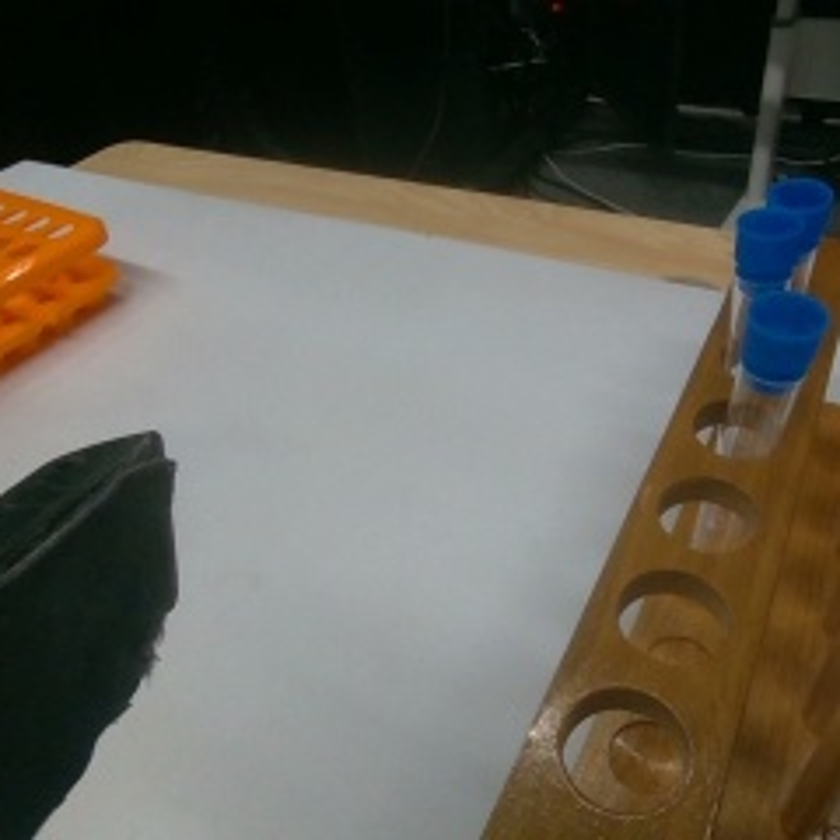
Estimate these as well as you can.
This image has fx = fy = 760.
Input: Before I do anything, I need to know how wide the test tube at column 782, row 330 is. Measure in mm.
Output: 13 mm
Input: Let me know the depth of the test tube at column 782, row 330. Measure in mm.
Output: 159 mm
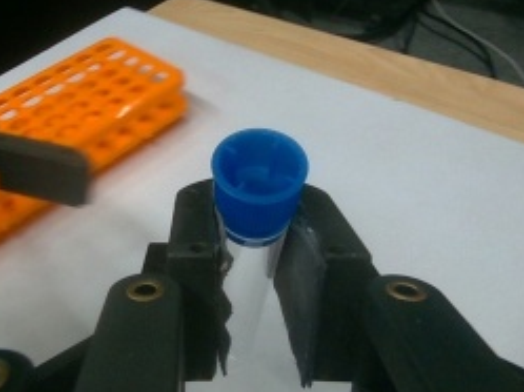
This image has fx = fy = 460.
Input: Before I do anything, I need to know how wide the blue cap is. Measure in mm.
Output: 15 mm
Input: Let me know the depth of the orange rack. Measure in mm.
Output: 381 mm
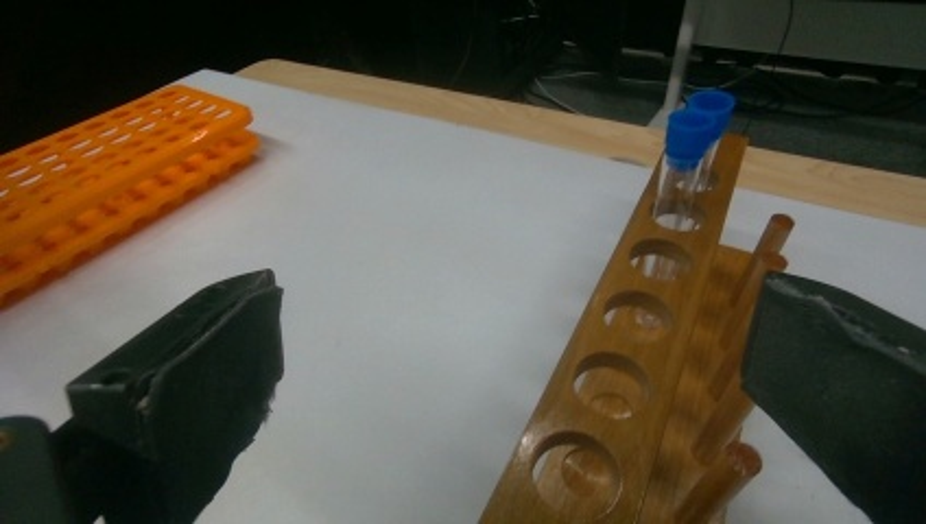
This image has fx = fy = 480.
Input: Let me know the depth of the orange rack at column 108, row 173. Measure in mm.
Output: 344 mm
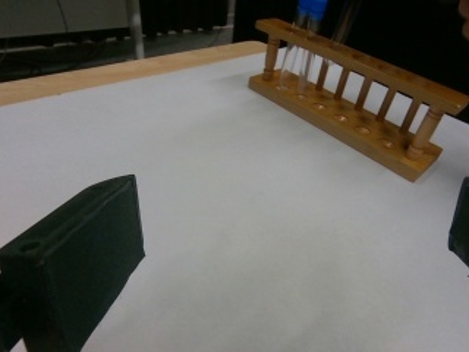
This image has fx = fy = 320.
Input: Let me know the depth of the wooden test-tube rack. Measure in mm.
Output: 333 mm
